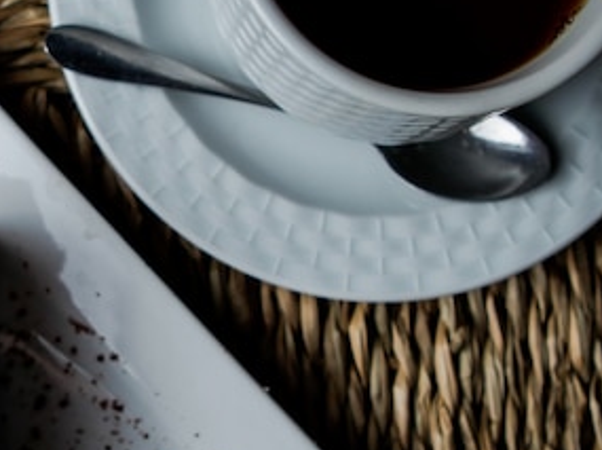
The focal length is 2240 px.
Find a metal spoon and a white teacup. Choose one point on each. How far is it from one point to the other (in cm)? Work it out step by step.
Metal spoon: at (417, 163), depth ≈ 52.5 cm
White teacup: at (450, 79), depth ≈ 49.3 cm
Offset across the image ≈ 1.7 cm
Depth offset = 52.5 − 49.3 = 3.2 cm
Total distance = √(offset across the image² + depth offset²) = √(1.7² + 3.2²) = 3.6 cm
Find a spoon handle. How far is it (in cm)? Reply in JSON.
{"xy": [136, 64], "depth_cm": 52.4}
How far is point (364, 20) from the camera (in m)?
0.49
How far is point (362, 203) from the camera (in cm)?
52.9
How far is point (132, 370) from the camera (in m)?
0.55
